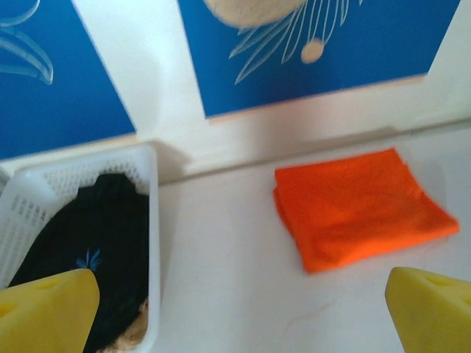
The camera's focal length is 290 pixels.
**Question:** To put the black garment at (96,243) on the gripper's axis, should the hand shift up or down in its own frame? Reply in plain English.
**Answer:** It's down.

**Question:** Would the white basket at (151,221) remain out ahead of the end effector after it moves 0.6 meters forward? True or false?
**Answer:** false

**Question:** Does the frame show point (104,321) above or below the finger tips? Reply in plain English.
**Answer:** Point (104,321) appears below the finger tips in the frame.

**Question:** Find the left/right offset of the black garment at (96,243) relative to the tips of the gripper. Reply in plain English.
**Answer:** Estimate: 0.222 meters left.

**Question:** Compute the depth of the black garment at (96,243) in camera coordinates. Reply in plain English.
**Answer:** 0.451 meters, roughly.

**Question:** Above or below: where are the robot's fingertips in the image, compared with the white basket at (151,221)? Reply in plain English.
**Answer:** In the image, the robot's fingertips are below the white basket at (151,221).

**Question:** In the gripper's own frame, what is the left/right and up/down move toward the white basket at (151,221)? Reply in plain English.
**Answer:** The gripper should go 0.125 meters left and 0.167 meters down.

